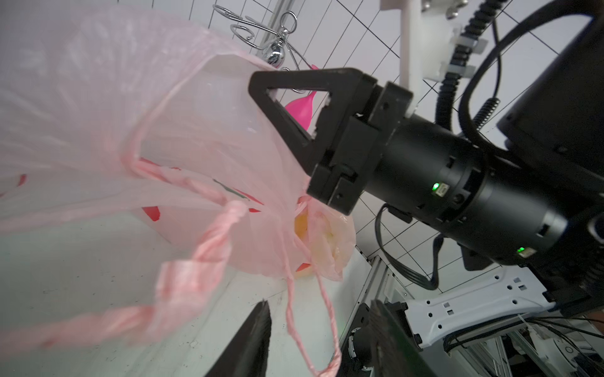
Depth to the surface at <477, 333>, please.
About 378 mm.

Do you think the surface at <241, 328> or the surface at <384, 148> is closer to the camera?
The surface at <241, 328>.

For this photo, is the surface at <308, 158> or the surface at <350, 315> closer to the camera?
The surface at <308, 158>.

